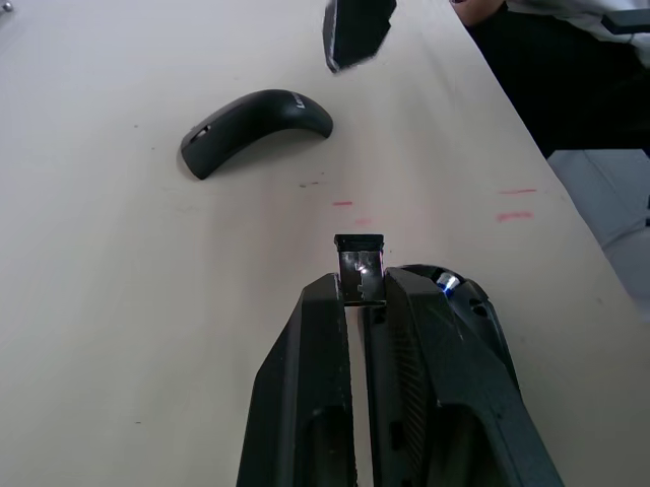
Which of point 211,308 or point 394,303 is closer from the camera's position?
point 394,303

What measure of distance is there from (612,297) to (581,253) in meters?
0.029

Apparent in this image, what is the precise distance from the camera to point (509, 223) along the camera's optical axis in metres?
0.234

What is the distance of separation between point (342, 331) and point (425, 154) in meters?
0.231

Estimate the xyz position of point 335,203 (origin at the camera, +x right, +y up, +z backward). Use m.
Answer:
(0.006, 0.026, -0.258)

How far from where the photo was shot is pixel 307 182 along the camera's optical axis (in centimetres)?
27.1

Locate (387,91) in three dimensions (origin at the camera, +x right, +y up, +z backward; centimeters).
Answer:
(5.1, 12.6, -33.0)

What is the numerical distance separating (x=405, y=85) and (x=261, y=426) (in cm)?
32.7

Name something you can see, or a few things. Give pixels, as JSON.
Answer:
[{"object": "cover", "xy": [358, 30]}]

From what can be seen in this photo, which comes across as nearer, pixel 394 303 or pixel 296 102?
pixel 394 303

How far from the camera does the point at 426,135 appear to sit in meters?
0.291

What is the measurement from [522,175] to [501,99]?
85mm

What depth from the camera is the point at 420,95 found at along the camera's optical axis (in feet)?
1.059

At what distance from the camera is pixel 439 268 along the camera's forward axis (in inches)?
7.52

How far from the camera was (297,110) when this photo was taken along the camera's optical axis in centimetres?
28.4

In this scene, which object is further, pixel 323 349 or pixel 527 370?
pixel 527 370

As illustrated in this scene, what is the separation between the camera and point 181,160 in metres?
0.296

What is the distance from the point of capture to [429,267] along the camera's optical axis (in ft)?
0.660
